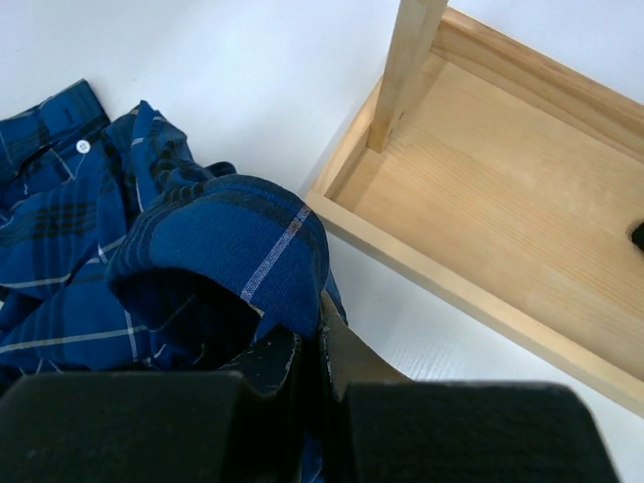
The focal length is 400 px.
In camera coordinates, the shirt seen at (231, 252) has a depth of 11 centimeters.
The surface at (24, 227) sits 31 centimeters from the camera.
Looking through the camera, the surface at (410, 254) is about 33 centimeters away.
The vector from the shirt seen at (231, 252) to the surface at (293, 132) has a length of 31 centimeters.
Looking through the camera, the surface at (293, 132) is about 40 centimeters away.
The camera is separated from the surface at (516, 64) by 37 centimeters.
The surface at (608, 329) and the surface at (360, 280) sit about 23 centimeters from each other.
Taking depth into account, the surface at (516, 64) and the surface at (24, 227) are 45 centimeters apart.
